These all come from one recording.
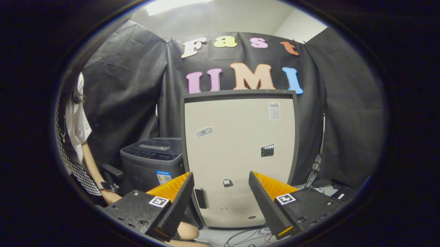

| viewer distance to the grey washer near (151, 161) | 32.2 centimetres |
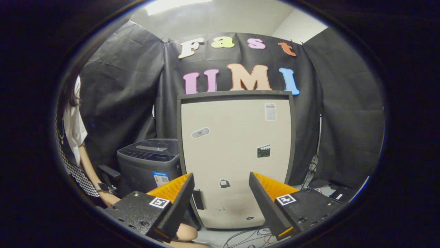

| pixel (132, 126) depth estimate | 59.2 centimetres |
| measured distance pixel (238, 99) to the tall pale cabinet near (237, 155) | 17.4 centimetres |
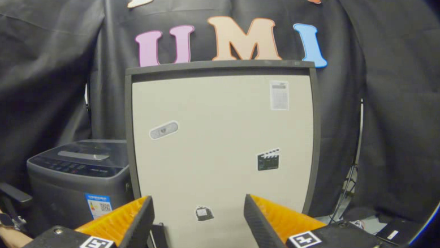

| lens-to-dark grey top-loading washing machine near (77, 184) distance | 28.7 centimetres |
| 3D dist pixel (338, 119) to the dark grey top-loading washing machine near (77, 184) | 106.5 centimetres |
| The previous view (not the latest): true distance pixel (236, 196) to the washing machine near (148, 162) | 33.0 centimetres |
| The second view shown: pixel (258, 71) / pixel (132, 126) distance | 104.5 centimetres |
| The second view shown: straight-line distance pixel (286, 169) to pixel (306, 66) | 113.0 centimetres |
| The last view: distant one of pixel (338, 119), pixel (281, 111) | Pixel (338, 119) |
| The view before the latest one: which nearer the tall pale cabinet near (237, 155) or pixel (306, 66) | The tall pale cabinet near (237, 155) |
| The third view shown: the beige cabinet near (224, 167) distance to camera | 30.5 centimetres |
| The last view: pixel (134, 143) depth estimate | 29.9 centimetres |
